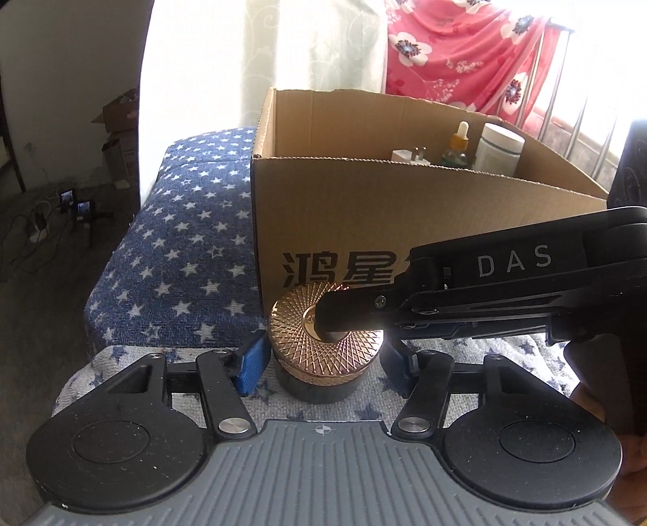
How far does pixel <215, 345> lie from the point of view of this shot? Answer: 17.2cm
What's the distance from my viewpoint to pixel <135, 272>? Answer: 21.7cm
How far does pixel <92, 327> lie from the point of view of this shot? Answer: 17.8cm
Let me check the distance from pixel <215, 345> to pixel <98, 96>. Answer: 170.5cm
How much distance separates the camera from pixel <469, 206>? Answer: 15.4cm
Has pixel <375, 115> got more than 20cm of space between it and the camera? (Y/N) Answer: Y
